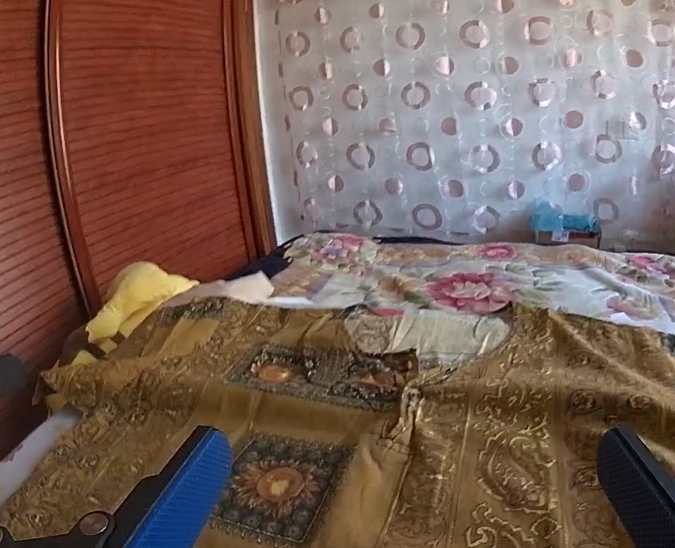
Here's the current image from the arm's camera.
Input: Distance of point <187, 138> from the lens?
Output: About 1.196 m.
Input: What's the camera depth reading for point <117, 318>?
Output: Estimated at 0.669 m.
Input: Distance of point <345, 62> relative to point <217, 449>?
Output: roughly 2.258 m
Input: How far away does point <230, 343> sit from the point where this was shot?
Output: Its depth is about 0.451 m.
